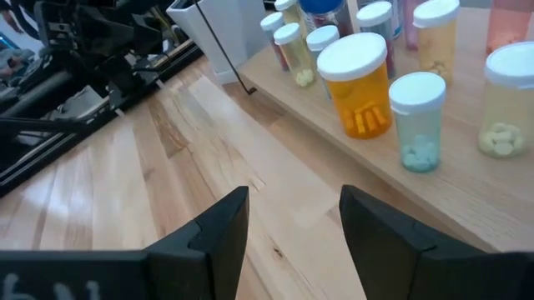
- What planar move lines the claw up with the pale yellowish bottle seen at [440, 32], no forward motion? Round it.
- 10cm to the right and 7cm up
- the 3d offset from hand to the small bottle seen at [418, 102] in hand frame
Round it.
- 6cm to the right, 3cm up and 4cm forward
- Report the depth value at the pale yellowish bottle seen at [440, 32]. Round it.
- 18cm
